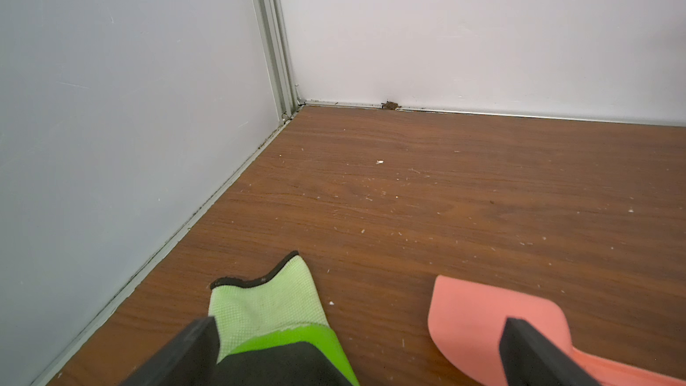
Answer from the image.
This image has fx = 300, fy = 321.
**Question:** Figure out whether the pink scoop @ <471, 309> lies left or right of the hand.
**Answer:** Right

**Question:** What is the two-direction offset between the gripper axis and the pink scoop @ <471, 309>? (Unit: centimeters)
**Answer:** Right 7.1 centimeters, down 6.9 centimeters

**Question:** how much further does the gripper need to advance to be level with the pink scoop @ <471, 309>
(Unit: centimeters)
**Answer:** 5.8 centimeters

